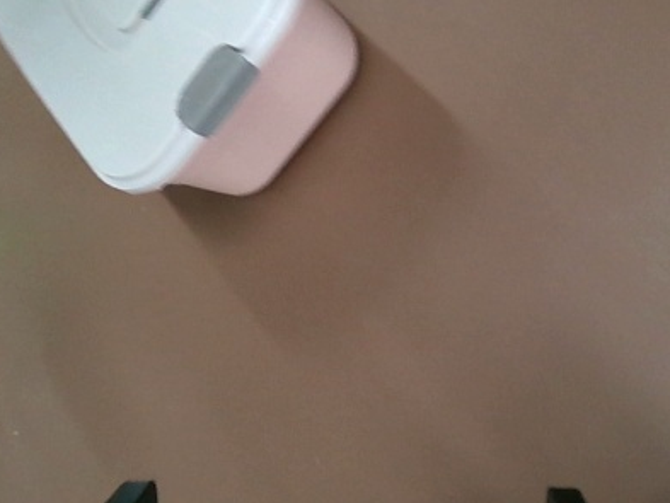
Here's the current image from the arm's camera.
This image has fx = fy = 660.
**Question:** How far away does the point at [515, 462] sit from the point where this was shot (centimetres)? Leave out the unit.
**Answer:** 48.3

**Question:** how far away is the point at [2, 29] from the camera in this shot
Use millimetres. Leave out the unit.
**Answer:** 619

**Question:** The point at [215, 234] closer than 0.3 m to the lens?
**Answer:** no

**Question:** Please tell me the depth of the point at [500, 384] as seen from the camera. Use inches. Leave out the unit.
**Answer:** 19.6

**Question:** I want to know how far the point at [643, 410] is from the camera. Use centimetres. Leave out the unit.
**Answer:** 44.2

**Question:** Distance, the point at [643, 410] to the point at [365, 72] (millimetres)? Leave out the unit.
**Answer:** 370

